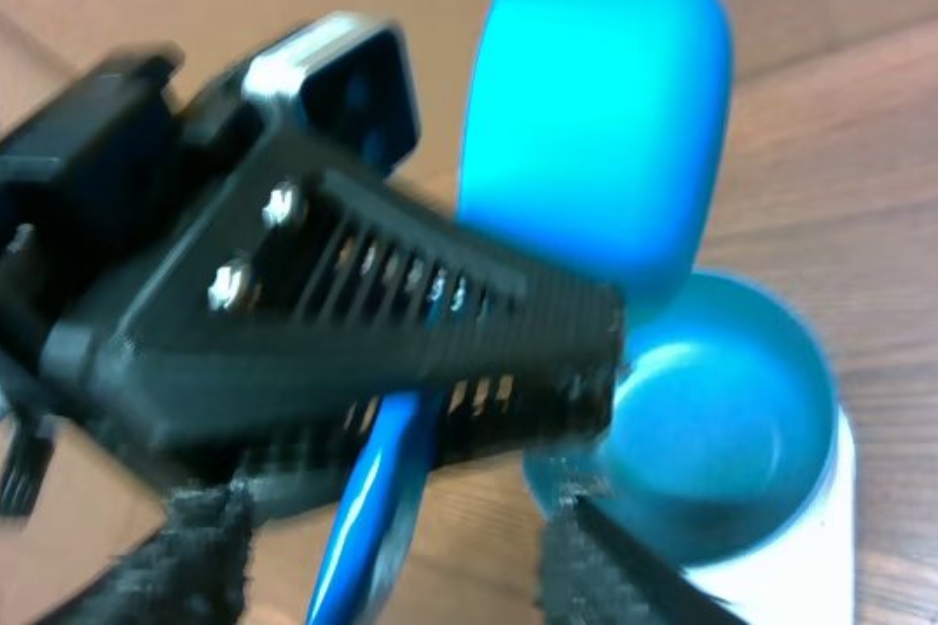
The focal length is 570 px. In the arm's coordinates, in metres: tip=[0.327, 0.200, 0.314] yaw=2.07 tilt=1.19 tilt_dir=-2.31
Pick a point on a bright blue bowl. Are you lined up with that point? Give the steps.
Bright blue bowl: pixel (711, 458)
Spot straight below the gripper: (404, 516)
Offset right in the picture ≈ -0.004 m
Offset up in the picture ≈ 0.100 m
Picture right, in the arm's axes = (cos(yaw), sin(yaw)) = (cos(2.07), sin(2.07)) = (-0.479, 0.878)
Picture up, in the arm's axes = (-sin(yaw), cos(yaw)) = (-0.878, -0.479)
Move = offset right · picture right + offset up · picture up = -0.004 · (-0.479, 0.878) + 0.100 · (-0.878, -0.479) = (-0.086, -0.051) m
New position = tip + move = (0.327, 0.200) + (-0.086, -0.051) = (0.241, 0.149) m
Length of the move = √((-0.086)² + (-0.051)²) = 0.100 m
Lined up (within 0.02 m)? 0.100 ≥ 0.02, so no
